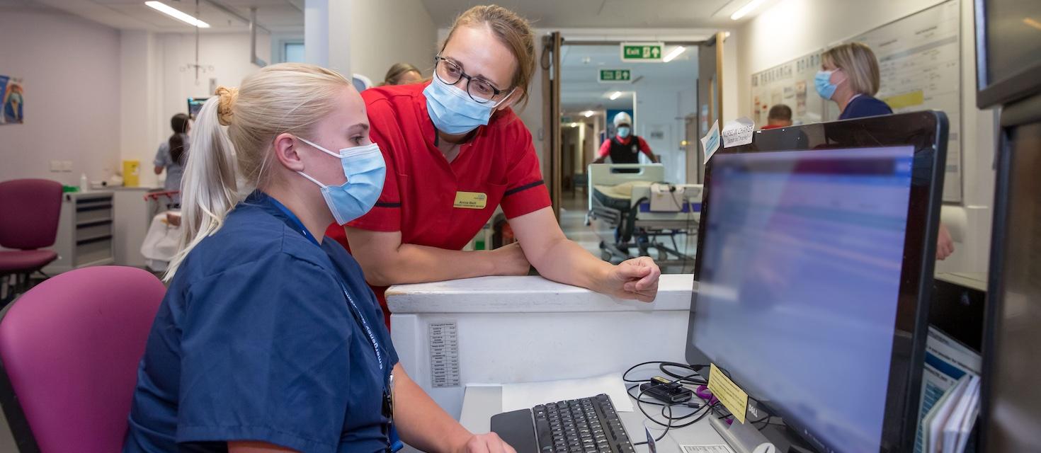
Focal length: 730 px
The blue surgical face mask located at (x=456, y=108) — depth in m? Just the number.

1.40

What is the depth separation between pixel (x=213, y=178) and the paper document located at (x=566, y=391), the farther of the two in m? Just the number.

0.19

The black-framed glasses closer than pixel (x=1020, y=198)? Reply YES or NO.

NO

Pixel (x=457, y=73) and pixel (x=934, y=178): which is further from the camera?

pixel (x=457, y=73)

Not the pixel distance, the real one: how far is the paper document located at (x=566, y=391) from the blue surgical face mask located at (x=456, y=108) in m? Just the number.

0.57

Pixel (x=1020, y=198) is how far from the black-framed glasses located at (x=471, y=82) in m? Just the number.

0.96

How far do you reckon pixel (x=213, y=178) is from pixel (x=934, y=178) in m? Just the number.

0.89

